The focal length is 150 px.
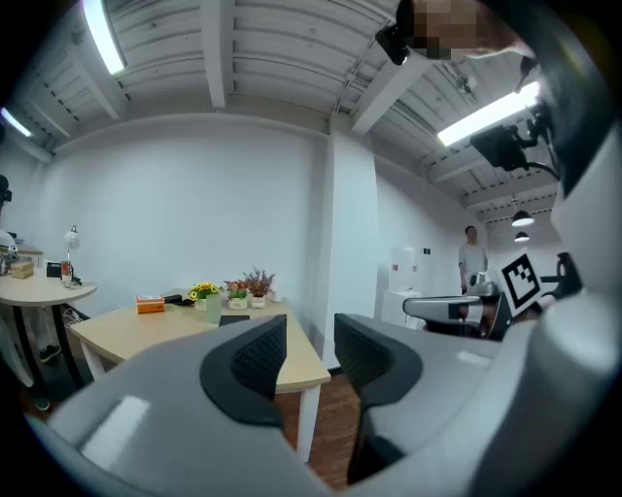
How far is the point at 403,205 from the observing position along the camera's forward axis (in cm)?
190.9

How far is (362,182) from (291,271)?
3.829 feet

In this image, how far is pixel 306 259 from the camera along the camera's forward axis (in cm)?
142.8

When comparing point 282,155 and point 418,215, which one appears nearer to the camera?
point 282,155

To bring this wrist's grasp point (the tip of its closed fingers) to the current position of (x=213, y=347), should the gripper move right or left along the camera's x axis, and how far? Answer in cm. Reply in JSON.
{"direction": "left", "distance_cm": 5.9}

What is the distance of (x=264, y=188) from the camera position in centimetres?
133.5

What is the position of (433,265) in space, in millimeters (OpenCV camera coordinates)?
(2111, 327, 2082)

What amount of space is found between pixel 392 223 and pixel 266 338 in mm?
2067

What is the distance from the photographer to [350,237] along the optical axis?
4.283ft

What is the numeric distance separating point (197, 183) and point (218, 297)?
3.788ft

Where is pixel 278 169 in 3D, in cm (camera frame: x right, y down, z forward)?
(-33.7, -79.7, 138.6)

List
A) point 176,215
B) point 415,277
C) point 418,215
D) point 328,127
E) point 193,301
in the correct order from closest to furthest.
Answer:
point 193,301
point 176,215
point 415,277
point 328,127
point 418,215

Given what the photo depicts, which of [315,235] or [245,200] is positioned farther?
[315,235]

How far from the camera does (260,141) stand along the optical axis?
1.336 metres

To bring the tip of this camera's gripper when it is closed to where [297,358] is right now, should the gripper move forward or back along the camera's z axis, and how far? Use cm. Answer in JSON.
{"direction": "forward", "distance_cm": 33.6}

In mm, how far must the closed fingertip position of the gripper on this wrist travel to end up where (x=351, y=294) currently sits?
1260

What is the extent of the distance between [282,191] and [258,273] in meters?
0.856

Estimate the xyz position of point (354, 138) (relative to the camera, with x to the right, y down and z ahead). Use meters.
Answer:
(0.509, -1.288, 1.469)

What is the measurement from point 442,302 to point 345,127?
2.017 metres

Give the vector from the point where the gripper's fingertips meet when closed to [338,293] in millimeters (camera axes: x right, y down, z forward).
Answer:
(229, 356, 1113)

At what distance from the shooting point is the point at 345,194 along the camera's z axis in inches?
52.75

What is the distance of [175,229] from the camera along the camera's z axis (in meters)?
1.044

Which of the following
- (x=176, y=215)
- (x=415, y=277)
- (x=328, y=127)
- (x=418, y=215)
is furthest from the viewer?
(x=418, y=215)

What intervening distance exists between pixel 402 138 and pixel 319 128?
4.597 feet

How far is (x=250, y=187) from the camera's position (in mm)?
1289

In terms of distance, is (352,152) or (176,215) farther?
(352,152)

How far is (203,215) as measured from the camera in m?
1.141
